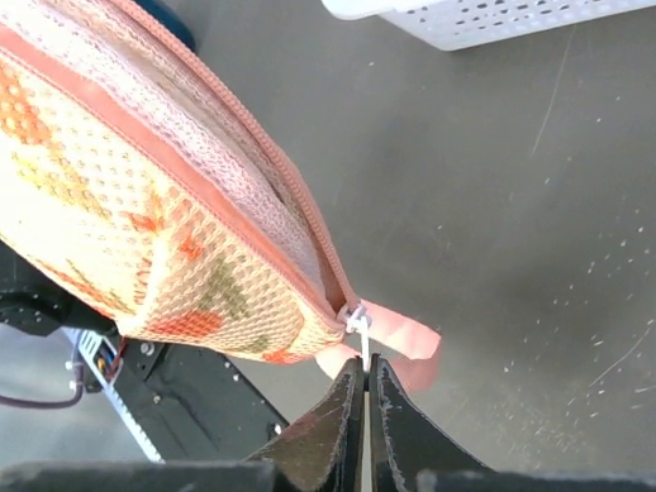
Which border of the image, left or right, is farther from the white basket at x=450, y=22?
Left

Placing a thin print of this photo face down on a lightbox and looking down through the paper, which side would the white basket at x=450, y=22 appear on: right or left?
Left

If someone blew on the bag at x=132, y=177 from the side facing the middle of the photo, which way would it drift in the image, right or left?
Left

